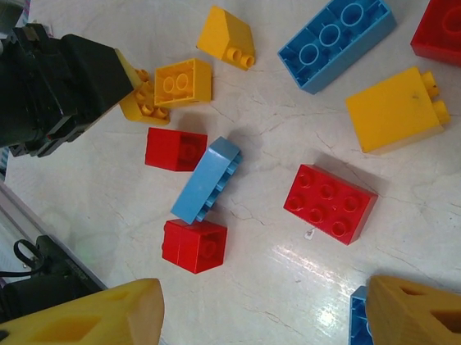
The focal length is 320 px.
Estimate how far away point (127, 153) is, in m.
0.336
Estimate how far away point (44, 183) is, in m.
0.442
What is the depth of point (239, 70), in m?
0.255
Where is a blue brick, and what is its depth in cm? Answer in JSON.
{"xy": [356, 20], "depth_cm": 19.1}
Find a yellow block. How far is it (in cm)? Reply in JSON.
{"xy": [394, 113], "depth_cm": 16.1}
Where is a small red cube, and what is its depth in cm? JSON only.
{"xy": [172, 150], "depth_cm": 25.1}
